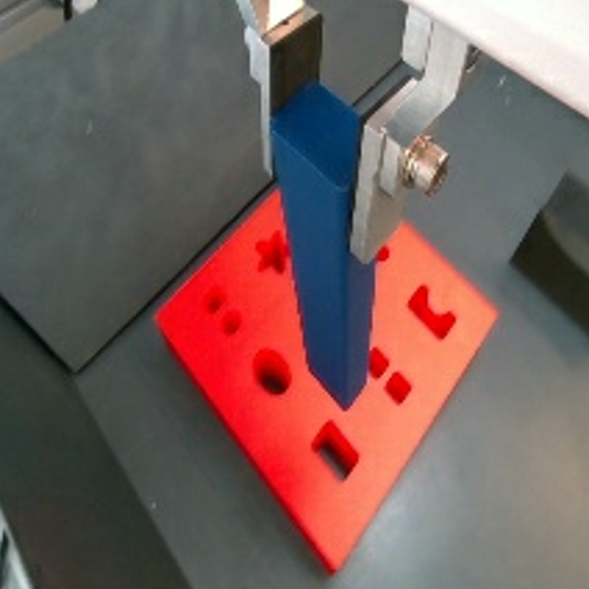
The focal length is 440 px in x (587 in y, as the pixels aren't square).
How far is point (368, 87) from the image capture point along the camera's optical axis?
580 mm

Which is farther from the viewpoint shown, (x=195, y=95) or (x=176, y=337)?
(x=195, y=95)

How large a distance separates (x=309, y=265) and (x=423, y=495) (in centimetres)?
28.8

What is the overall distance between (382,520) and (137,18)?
42.2 cm

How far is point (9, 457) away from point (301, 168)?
262mm

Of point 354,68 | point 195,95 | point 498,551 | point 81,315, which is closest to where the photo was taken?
point 498,551

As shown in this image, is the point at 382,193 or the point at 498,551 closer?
the point at 382,193

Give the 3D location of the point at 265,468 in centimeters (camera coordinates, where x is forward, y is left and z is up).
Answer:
(35.4, 2.3, -10.5)

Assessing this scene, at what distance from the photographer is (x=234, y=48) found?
1.550 feet

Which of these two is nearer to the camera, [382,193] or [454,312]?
[382,193]

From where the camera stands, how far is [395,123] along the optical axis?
0.107m

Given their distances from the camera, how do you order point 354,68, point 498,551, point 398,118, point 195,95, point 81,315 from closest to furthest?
point 398,118, point 498,551, point 81,315, point 195,95, point 354,68

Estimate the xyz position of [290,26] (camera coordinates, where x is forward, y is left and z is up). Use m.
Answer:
(0.128, 0.001, 0.060)

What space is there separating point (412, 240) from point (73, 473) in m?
0.337

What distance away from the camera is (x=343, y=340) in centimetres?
19.1

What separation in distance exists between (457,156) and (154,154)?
0.365 m

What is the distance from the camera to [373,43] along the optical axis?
0.573 metres

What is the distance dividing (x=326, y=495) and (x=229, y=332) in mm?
145

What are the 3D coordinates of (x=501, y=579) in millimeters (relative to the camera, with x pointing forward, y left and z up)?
(368, -175, -181)

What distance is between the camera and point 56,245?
406 millimetres

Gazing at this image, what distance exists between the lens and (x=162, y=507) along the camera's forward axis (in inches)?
15.33

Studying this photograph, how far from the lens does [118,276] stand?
43.9cm

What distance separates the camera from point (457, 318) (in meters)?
0.404
